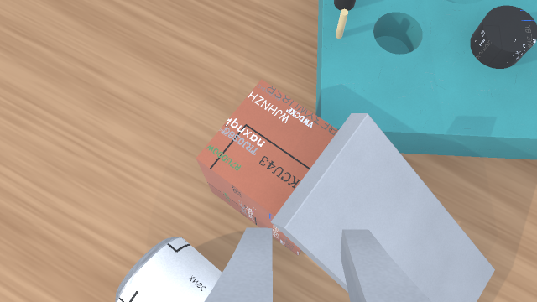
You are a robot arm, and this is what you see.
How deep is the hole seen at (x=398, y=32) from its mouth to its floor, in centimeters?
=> 2.9
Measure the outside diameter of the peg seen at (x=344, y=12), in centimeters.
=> 0.5
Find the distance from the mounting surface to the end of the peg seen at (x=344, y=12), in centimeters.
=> 2.6
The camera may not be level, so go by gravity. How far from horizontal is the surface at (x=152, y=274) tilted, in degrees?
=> 5
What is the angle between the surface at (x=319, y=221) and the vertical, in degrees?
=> 52
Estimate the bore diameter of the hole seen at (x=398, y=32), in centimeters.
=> 3.2
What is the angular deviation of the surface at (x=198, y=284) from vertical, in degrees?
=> 58
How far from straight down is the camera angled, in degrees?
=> 19
